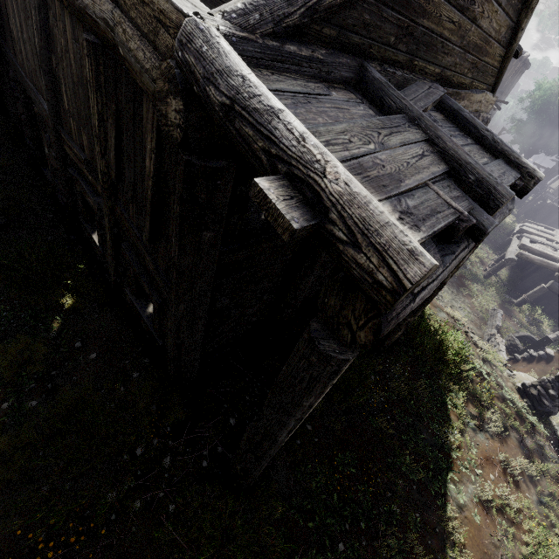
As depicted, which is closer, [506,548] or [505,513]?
[506,548]

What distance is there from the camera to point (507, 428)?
22.8 feet

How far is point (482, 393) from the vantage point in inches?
292

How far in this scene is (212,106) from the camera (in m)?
2.01

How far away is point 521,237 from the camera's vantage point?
19625 millimetres

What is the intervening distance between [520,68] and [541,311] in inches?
1008

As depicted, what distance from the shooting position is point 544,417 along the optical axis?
757cm

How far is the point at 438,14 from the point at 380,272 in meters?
4.29

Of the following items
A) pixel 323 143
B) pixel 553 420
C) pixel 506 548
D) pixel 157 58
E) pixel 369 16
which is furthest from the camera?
pixel 553 420

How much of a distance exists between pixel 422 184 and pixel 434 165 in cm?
47

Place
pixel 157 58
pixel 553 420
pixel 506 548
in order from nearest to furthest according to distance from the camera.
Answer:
pixel 157 58 → pixel 506 548 → pixel 553 420

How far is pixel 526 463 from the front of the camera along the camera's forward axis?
249 inches

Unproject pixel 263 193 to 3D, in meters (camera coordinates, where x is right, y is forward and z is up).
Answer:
(-0.10, 1.65, 0.51)

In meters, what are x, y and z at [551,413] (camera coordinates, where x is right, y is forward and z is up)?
(7.37, 7.57, -3.63)

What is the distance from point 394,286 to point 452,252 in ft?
5.19

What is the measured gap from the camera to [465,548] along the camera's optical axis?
4949 millimetres

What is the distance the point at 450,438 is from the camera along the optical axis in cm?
631

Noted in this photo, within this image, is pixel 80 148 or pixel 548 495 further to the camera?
pixel 548 495

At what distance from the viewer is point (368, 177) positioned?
7.11 ft

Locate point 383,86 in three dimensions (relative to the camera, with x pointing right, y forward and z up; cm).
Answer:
(122, 326, 226)

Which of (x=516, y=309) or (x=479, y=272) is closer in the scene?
(x=516, y=309)

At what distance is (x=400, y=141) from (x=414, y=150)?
170 millimetres

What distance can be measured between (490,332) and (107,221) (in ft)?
51.5
